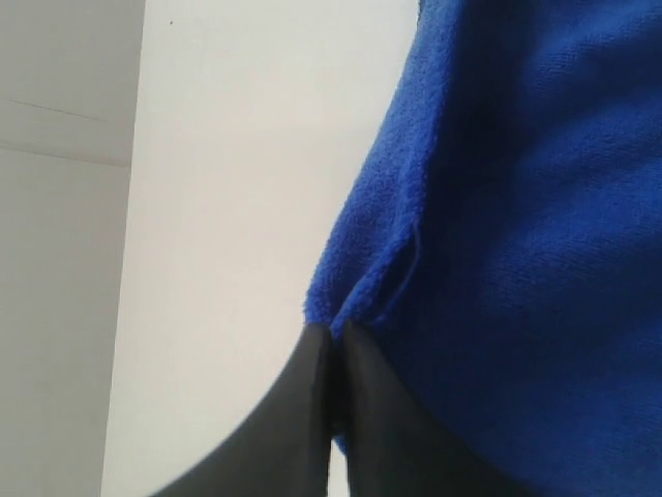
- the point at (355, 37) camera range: 26 centimetres
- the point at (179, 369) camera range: 34 centimetres
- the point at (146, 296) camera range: 37 centimetres
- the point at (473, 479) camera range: 6 centimetres
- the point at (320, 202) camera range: 26 centimetres
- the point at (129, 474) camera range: 37 centimetres
